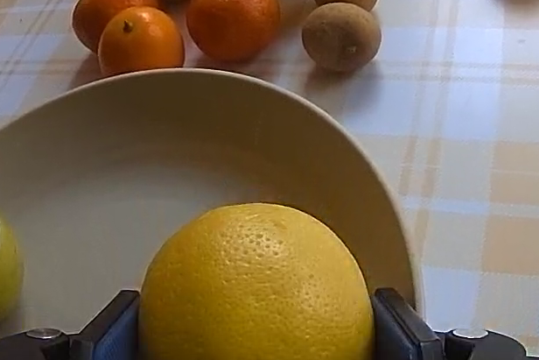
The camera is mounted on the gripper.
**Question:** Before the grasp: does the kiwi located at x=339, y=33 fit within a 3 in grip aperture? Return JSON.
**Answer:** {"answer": true}

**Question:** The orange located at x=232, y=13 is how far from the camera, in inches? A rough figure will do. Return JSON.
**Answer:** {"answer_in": 10}

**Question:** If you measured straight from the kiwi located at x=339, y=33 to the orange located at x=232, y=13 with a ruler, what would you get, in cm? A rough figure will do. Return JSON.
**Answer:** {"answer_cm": 5}

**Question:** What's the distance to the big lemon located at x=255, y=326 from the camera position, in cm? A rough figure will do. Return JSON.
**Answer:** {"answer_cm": 11}

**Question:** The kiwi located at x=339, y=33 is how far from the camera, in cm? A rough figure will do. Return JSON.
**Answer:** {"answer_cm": 24}

